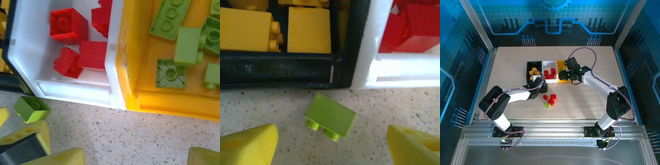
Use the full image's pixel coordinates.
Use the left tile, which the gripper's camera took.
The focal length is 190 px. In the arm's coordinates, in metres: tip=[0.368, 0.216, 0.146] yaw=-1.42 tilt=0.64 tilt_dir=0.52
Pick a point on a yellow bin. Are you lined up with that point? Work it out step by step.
Yellow bin: pixel (185, 103)
Where the gripper would land if lowered vertically: (164, 130)
Error right in the image ≈ 0.025 m
Error up in the image ≈ 0.030 m
Image right, in the arm's axes = (cos(yaw), sin(yaw)) = (cos(-1.42), sin(-1.42)) = (0.150, -0.989)
Image up, in the arm's axes = (-sin(yaw), cos(yaw)) = (0.989, 0.150)
Move = error right × image right + error up × image up = 0.025 × (0.150, -0.989) + 0.030 × (0.989, 0.150) = (0.033, -0.020) m
Goal = tip + move = (0.368, 0.216) + (0.033, -0.020) = (0.401, 0.196) m
Length of the move = √(0.033² + (-0.020)²) = 0.039 m
Lined up (within 0.02 m)? 0.039 ≥ 0.02, so no
